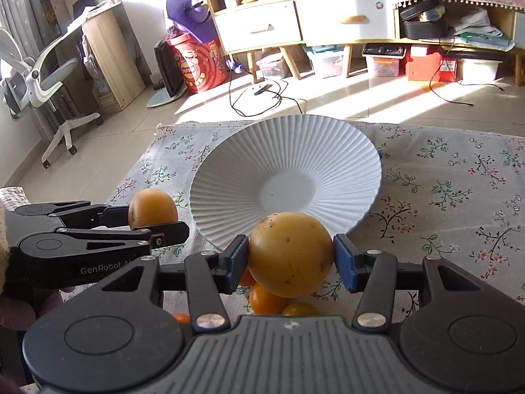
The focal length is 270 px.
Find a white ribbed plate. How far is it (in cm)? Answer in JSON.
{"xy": [316, 165], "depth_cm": 31.4}
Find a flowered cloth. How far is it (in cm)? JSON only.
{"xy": [495, 203], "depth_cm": 23.3}
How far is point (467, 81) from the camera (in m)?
0.942
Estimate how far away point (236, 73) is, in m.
1.346
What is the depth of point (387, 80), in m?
1.045
